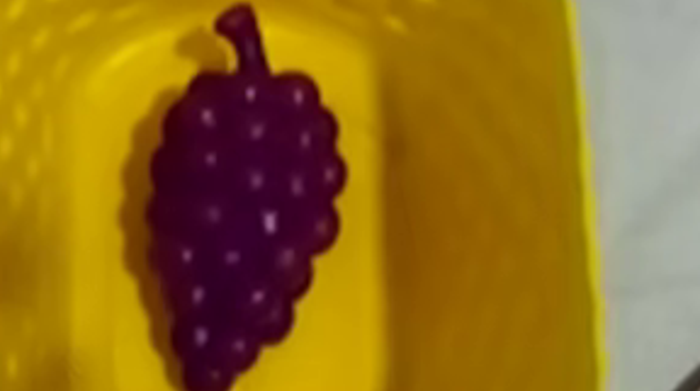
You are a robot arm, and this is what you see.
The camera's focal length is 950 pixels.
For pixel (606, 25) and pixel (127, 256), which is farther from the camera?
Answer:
pixel (606, 25)
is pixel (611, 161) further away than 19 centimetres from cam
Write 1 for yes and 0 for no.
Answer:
1
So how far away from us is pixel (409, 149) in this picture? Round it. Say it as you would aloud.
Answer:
thirty-seven centimetres
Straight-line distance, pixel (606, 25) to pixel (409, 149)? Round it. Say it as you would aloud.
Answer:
twelve centimetres
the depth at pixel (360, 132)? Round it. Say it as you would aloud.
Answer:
thirty-eight centimetres
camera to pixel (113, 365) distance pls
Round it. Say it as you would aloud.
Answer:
thirty-four centimetres
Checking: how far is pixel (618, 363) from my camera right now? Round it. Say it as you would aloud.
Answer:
thirty-seven centimetres
